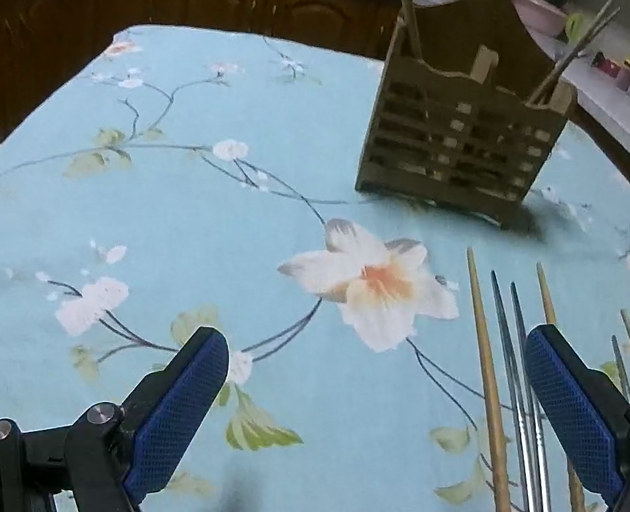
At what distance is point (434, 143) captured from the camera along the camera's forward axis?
0.963 ft

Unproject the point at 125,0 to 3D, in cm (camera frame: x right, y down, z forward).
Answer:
(-67.6, -82.5, 107.4)

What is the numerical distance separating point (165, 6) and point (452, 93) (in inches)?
49.05

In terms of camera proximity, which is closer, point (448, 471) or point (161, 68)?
point (448, 471)

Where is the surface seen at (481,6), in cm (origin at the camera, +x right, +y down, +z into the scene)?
(13.0, -20.2, 26.6)

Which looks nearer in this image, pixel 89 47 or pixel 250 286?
pixel 250 286

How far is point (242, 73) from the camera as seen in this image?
18.06 inches

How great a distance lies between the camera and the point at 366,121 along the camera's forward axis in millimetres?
424

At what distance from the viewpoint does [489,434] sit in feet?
0.63

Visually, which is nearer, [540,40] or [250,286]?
[250,286]

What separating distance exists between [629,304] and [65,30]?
1621mm

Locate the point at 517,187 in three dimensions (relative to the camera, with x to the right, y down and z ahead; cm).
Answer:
(16.8, -5.6, 30.7)

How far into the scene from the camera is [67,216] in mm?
244

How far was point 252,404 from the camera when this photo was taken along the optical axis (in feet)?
0.62

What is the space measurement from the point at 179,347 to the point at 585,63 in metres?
1.43

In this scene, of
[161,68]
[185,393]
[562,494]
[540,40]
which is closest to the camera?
[185,393]

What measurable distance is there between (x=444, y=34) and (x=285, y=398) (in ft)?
0.95

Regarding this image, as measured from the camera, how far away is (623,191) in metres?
0.46

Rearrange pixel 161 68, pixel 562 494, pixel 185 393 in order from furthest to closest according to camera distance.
pixel 161 68, pixel 562 494, pixel 185 393

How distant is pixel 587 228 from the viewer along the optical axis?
36.2 centimetres

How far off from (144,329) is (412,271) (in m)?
0.17

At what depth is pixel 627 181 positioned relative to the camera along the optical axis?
1.621 ft

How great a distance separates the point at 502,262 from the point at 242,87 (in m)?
0.33
